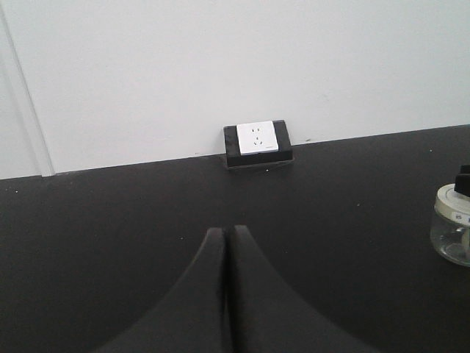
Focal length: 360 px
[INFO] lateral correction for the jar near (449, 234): right
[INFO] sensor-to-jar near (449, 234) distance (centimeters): 42.4
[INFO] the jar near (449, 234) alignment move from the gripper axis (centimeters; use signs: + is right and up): [26.5, -16.5]
